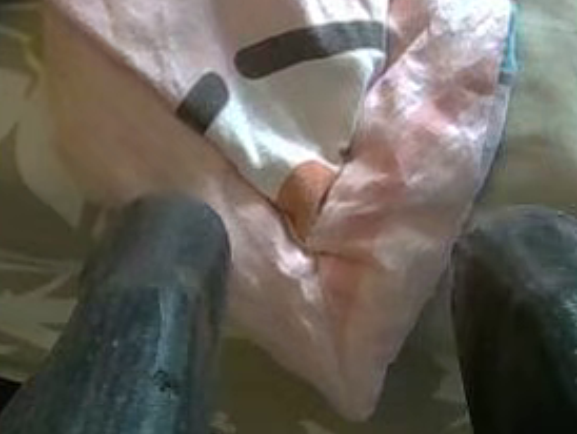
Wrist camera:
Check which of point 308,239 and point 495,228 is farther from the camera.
point 308,239

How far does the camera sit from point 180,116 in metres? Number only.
0.247

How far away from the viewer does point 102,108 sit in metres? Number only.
0.253

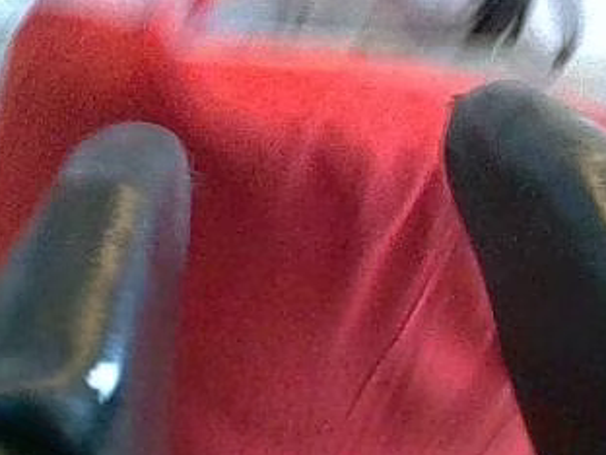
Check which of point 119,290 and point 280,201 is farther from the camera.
point 280,201

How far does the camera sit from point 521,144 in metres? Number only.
0.080

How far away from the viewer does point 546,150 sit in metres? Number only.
0.076

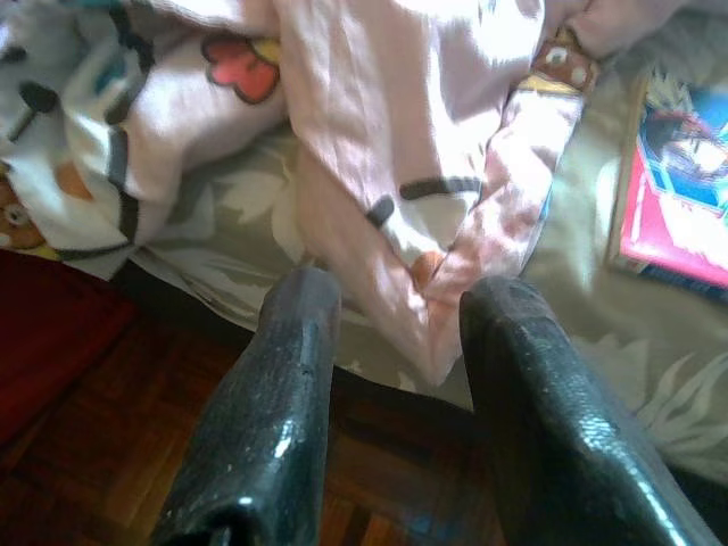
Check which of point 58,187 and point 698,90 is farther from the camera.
point 698,90

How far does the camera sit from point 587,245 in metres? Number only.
0.266

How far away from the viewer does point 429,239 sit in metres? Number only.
0.261

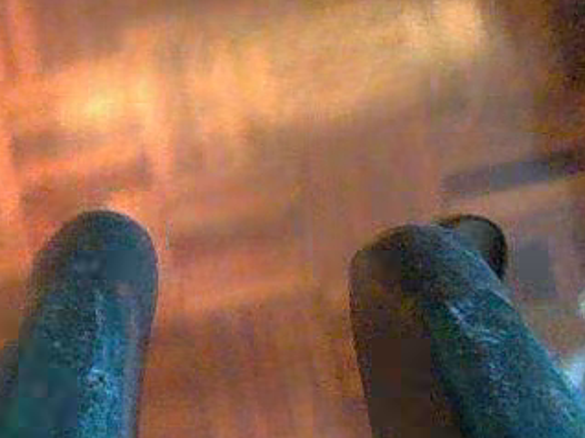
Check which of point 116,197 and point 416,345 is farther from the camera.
point 116,197

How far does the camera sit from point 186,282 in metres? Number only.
0.663

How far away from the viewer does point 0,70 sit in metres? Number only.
0.660

